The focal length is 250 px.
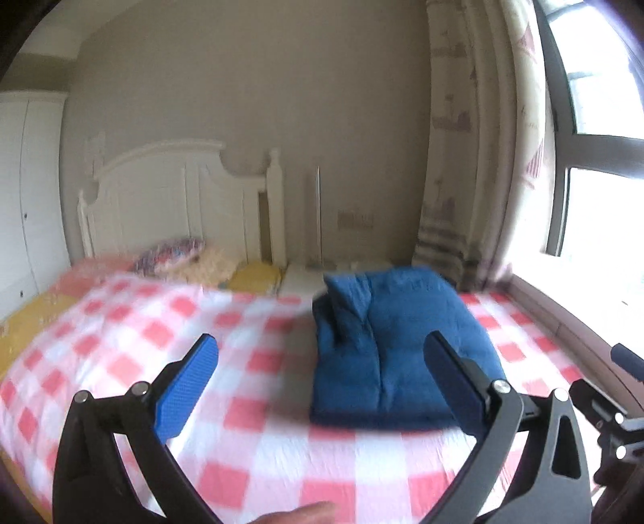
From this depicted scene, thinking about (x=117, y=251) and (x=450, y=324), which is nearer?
(x=450, y=324)

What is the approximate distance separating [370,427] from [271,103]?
1296 millimetres

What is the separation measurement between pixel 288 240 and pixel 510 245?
3.276ft

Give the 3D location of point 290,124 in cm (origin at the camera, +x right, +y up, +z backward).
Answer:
(-14.6, 68.9, -106.7)

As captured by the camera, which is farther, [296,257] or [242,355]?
[296,257]

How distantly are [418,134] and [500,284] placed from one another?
86.1 cm

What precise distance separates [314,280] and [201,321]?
2.046ft

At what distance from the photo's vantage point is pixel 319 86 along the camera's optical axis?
0.990 meters

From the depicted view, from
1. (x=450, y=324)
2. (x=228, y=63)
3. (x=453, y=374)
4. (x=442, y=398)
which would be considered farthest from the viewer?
(x=228, y=63)

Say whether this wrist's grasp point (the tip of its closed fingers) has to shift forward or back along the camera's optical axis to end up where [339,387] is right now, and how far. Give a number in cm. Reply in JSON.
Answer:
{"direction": "forward", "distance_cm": 9.4}

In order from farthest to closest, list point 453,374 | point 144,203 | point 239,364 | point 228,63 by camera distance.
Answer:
1. point 144,203
2. point 228,63
3. point 239,364
4. point 453,374

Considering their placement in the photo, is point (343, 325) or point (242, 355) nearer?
point (343, 325)

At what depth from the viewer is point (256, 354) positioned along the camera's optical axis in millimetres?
400

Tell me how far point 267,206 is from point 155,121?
2.920ft

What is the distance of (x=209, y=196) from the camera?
3.786 ft

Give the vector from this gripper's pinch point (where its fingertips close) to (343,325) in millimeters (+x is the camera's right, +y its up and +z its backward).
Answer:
(29, -40, -173)

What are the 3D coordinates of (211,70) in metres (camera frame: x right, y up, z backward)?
(-0.588, 1.055, -0.934)

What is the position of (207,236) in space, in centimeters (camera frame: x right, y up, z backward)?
(-59.9, 15.9, -121.9)

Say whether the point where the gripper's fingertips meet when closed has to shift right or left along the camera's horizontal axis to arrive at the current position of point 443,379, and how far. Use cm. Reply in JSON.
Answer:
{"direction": "right", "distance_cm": 5.0}

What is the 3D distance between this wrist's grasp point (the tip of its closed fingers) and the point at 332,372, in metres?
0.133

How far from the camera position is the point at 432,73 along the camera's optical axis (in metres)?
0.762

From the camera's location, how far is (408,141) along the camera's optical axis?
3.542 feet

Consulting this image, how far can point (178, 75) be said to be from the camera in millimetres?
926

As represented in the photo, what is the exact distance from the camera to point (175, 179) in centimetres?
111.5

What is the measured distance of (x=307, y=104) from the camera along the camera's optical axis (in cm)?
102.9

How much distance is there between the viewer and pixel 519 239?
1.669ft

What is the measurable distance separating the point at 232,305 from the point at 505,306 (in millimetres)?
693
